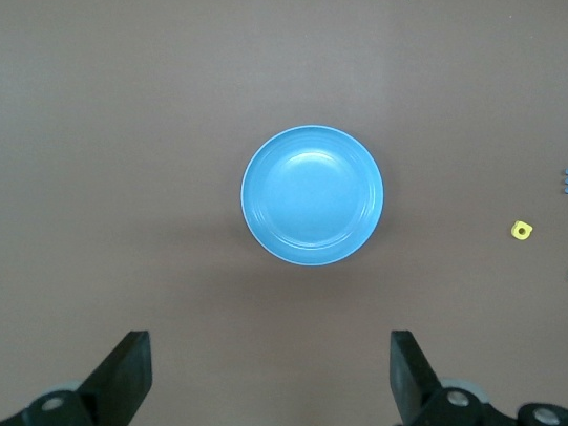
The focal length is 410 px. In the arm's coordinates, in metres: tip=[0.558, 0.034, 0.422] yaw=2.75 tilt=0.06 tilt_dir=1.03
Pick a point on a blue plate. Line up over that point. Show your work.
Blue plate: pixel (311, 196)
Where the gripper would land: (292, 186)
Error right in the picture ≈ 0.025 m
Error up in the picture ≈ -0.016 m
Picture right, in the arm's axes = (cos(yaw), sin(yaw)) = (cos(2.75), sin(2.75)) = (-0.924, 0.382)
Picture up, in the arm's axes = (-sin(yaw), cos(yaw)) = (-0.382, -0.924)
Move = error right × picture right + error up × picture up = 0.025 × (-0.924, 0.382) + (-0.016) × (-0.382, -0.924) = (-0.017, 0.024) m
Goal = tip + move = (0.558, 0.034) + (-0.017, 0.024) = (0.541, 0.058) m
Distance to move = √((-0.017)² + 0.024²) = 0.029 m
Lined up before the move (within 0.02 m)? 0.029 ≥ 0.02, so no
